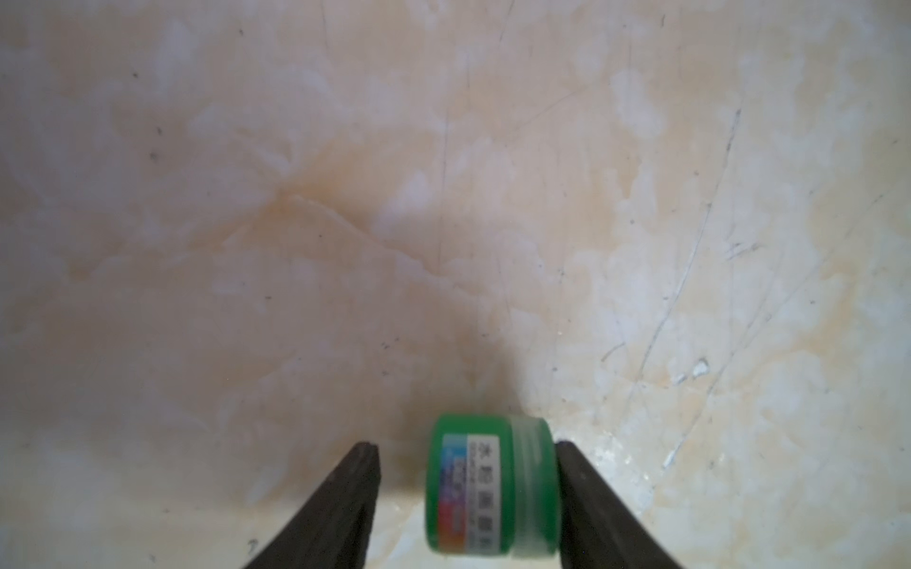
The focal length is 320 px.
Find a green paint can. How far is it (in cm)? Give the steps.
Pixel: (491, 512)
Endpoints: (426, 484), (558, 488)
Span in the image = √((558 − 426)² + (488 − 484)²) = 132 px
Real span ≈ 3.2 cm
Depth = focal length × real span ÷ span in the image = 320 × 3.2 ÷ 132 = 7.8 cm
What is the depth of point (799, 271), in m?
0.123
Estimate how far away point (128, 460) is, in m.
0.103
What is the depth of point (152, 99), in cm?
10.0
